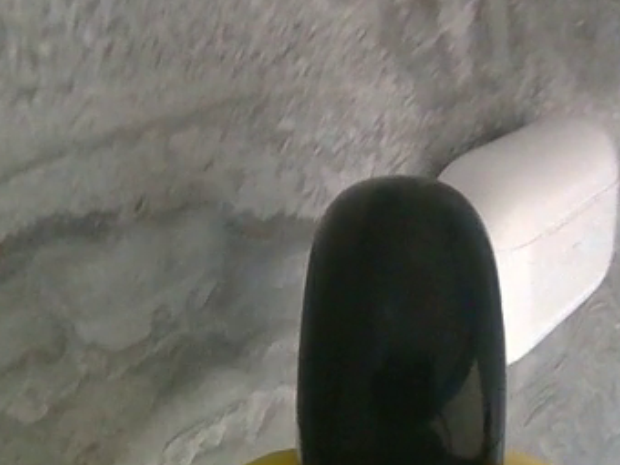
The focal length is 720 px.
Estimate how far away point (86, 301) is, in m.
0.093
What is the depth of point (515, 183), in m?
0.136
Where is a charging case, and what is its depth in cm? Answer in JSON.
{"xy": [542, 185], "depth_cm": 14.1}
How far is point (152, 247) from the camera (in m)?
0.099
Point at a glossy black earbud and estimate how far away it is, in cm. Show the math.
Location: (400, 376)
Opposite edges: (298, 400), (504, 400)
Size in pixels = 504 - 298 = 206 px
Physical size ≈ 2.0 cm
Distance from the camera = focal length · physical size / size in pixels = 720 · 2.0 / 206 = 7.0 cm
